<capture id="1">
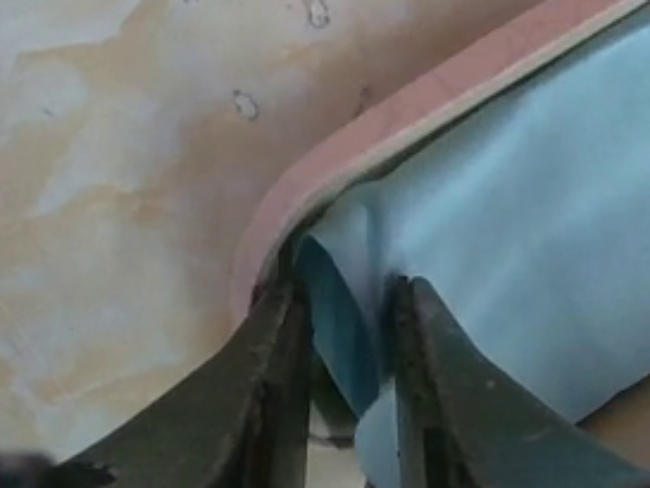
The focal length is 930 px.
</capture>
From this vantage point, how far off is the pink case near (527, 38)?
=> Approx. 16.2 centimetres
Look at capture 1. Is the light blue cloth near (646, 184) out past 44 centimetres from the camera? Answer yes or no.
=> No
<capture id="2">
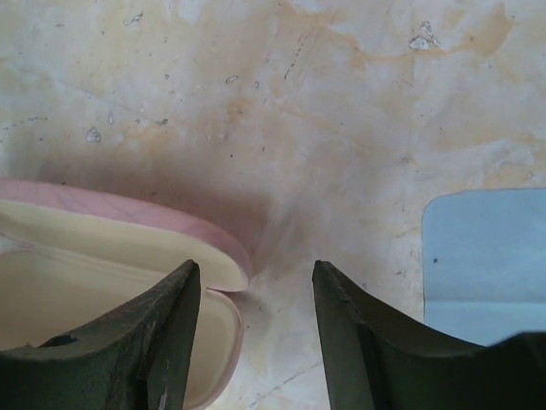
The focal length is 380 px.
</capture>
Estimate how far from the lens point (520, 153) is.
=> Approx. 15.9 centimetres
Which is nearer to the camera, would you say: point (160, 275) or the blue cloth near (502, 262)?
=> The blue cloth near (502, 262)
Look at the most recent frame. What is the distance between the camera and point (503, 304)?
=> Approx. 16.6 centimetres
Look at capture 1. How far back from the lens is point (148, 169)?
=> Approx. 17.2 centimetres
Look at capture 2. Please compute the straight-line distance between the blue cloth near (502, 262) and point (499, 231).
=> Approx. 1.4 centimetres
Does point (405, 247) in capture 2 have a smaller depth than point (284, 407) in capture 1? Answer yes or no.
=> No
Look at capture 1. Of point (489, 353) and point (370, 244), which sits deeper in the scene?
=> Point (489, 353)
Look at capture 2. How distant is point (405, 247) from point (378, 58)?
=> Approx. 8.5 centimetres
